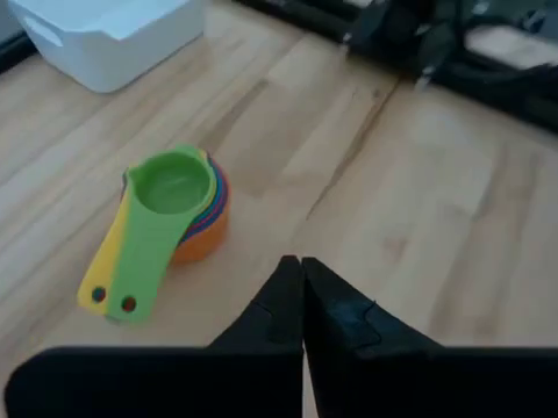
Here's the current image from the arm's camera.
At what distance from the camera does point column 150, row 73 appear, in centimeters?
44.4 cm
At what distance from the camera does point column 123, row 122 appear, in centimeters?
40.0 cm
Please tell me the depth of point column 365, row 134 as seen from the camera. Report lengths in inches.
16.5 in
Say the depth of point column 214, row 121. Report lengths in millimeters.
410 mm
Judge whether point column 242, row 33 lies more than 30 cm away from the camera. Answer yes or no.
Yes
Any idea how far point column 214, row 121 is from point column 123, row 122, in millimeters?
97 mm
